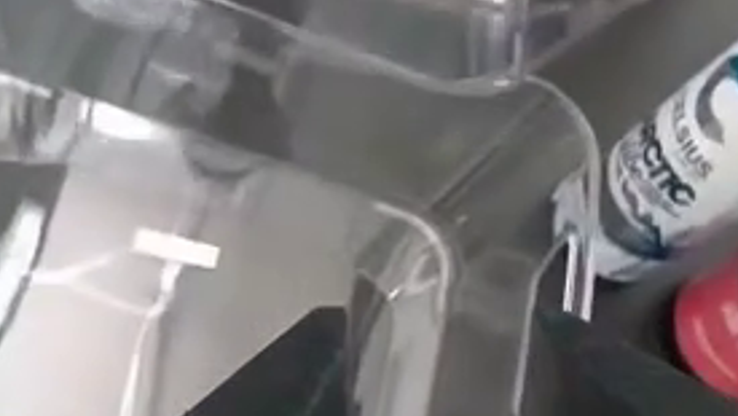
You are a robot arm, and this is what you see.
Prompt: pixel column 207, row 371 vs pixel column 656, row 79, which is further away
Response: pixel column 656, row 79

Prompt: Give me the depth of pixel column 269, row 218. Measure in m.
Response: 0.363 metres

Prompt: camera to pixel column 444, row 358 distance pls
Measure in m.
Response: 0.360 metres

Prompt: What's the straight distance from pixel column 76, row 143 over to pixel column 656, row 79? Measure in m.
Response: 0.296 metres

